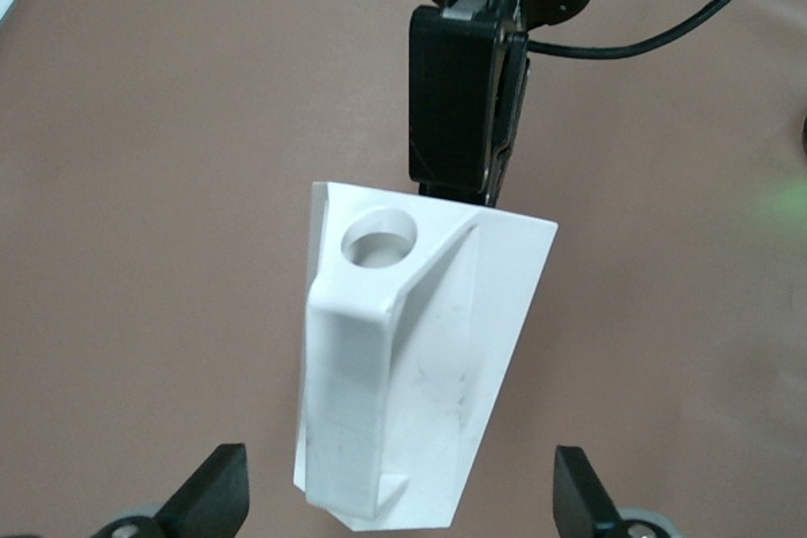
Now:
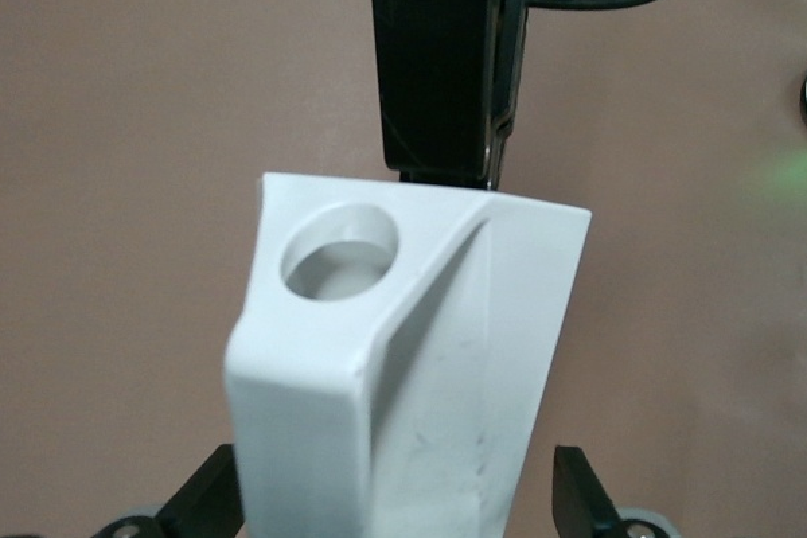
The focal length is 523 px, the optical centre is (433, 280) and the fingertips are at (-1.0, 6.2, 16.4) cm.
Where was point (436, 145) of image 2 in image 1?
[451, 169]
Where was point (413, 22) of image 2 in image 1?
[440, 74]
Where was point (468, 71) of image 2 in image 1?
[479, 116]
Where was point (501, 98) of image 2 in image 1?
[500, 132]
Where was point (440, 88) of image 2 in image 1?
[457, 125]
